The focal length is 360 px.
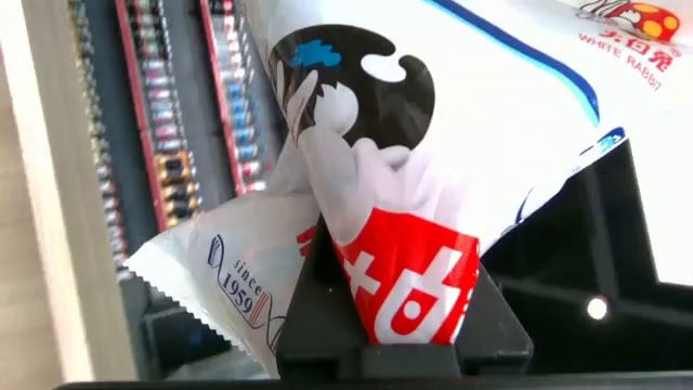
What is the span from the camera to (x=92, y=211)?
1.355 ft

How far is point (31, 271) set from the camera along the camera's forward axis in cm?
39.0

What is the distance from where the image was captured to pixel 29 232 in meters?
0.395

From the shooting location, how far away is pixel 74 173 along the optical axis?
0.398 metres

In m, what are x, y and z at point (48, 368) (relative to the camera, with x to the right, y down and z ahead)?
(-0.320, 0.192, 0.387)

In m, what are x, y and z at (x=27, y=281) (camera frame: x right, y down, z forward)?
(-0.343, 0.096, 0.387)

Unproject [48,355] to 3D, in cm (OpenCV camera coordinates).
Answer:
(-32.1, 17.8, 38.8)

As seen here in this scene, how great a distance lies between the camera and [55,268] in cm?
32.6

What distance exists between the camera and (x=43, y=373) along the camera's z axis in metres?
0.385

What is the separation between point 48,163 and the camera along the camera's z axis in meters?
0.358

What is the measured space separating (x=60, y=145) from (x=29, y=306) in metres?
0.178

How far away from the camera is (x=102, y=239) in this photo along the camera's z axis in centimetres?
41.4

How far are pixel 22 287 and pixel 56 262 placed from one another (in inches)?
4.22

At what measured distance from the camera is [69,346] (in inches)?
12.19
